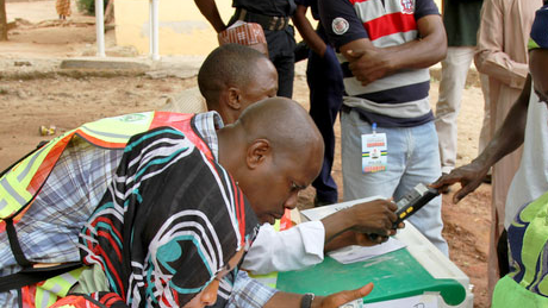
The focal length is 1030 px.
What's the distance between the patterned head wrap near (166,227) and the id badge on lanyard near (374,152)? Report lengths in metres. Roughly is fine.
1.4 m.
